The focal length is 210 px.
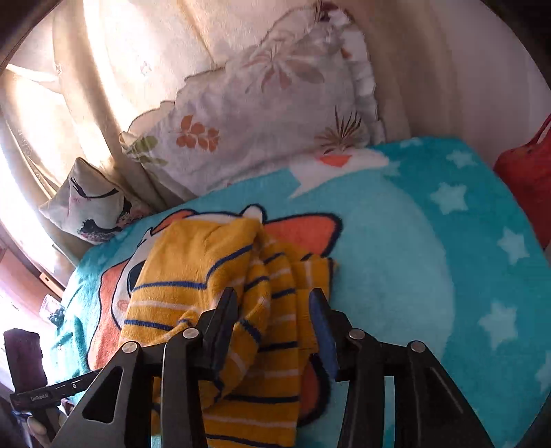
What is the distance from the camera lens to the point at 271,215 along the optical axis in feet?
0.957

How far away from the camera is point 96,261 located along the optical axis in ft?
1.549

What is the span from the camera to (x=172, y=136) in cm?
31.0

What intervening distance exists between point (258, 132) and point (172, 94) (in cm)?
19.8

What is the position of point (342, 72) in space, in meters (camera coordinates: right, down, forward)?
(0.102, -0.236, 0.226)

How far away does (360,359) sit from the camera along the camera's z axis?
0.061m

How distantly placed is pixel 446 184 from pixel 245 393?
0.309 m

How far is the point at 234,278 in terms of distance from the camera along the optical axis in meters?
0.159

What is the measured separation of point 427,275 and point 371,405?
5.71 inches

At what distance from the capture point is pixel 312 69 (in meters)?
0.224

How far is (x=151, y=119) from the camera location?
0.312m

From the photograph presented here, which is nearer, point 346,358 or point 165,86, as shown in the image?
point 346,358

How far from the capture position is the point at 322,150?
327 mm

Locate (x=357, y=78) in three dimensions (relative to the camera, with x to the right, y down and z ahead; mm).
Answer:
(126, -234, 230)

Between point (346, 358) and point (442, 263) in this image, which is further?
point (442, 263)

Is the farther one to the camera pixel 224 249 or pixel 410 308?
pixel 224 249

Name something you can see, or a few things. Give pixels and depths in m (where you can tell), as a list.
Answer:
- blanket (413, 241): 0.170 m
- red bag (527, 179)
- garment (207, 276)
- floral pillow (262, 114): 0.279 m
- smaller cushion (93, 203): 0.378 m

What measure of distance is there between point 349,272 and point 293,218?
0.109 meters
